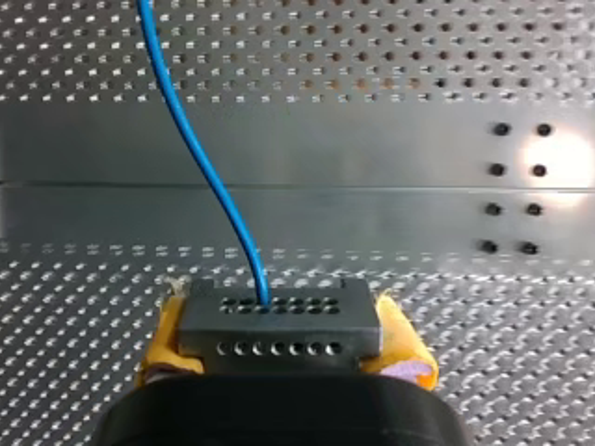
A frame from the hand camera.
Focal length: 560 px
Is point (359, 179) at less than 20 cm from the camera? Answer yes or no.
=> no
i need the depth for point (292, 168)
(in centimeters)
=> 44.8 cm
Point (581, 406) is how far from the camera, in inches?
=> 18.3 in
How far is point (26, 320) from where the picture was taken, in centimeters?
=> 48.6 cm
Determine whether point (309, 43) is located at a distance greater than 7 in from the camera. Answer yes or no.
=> yes
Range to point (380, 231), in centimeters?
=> 45.2 cm
